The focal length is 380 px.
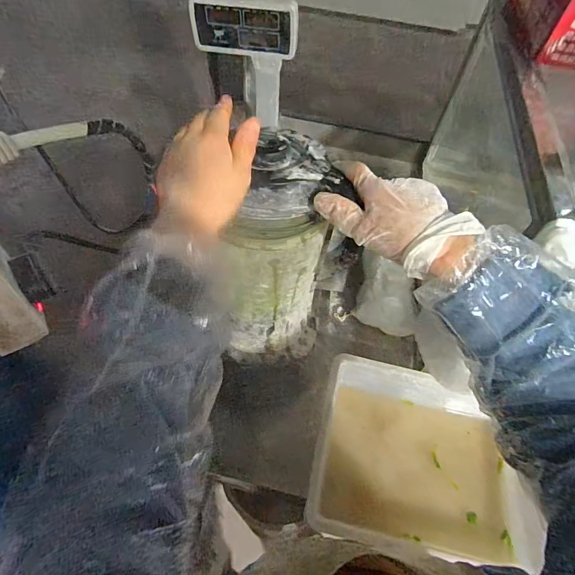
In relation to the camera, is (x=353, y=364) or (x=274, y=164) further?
(x=353, y=364)

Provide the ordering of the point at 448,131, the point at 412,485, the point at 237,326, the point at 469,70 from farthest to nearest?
the point at 448,131
the point at 469,70
the point at 412,485
the point at 237,326

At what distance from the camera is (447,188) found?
1.128 meters

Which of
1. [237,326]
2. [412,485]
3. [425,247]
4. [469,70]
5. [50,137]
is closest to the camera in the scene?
[50,137]

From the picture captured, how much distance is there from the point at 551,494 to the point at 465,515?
435 mm

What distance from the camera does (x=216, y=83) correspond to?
1.186 meters

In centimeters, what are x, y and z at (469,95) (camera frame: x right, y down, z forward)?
(45.4, -47.9, 95.3)

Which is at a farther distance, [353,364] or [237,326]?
[353,364]

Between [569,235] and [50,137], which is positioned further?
[569,235]

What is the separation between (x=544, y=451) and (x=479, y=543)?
445 millimetres

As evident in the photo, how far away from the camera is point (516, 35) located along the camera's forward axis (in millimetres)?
669

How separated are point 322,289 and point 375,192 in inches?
21.48

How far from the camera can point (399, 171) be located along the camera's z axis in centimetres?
117.8

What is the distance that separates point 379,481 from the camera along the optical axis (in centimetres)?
63.4

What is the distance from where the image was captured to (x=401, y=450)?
0.666 m

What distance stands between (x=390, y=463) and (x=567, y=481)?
0.433 meters

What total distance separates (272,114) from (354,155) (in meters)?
0.381

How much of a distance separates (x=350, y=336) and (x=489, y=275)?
554 millimetres

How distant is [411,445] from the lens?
0.671 m

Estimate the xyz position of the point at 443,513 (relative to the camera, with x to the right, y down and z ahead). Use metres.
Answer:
(0.254, 0.369, 0.614)

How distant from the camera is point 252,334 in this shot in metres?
0.528

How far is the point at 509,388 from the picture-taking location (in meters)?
0.291

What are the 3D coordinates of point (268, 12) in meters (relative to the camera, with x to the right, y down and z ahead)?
(-0.038, -0.548, 0.764)
